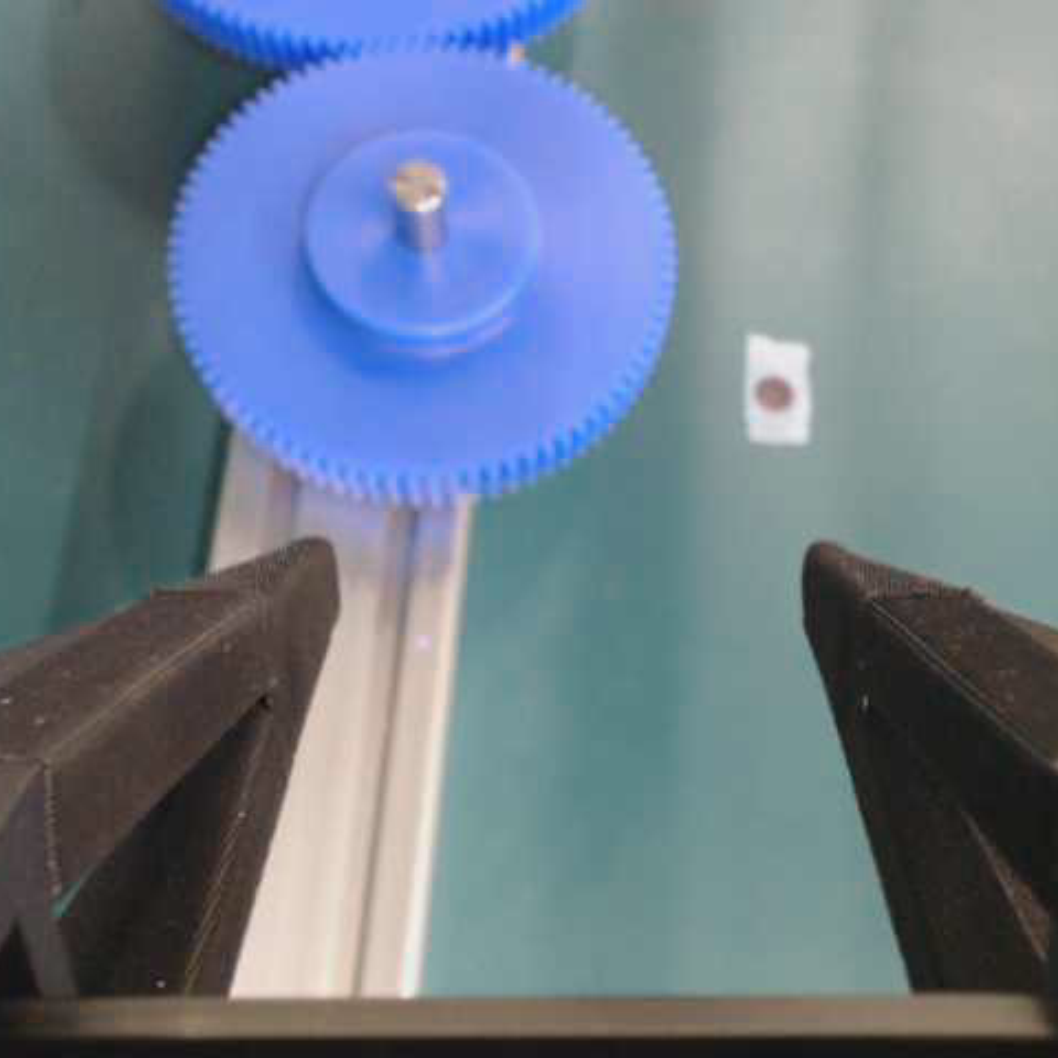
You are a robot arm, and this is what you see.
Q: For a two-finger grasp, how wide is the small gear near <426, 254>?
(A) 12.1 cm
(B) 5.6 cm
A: A
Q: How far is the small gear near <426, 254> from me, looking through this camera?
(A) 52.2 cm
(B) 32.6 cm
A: B
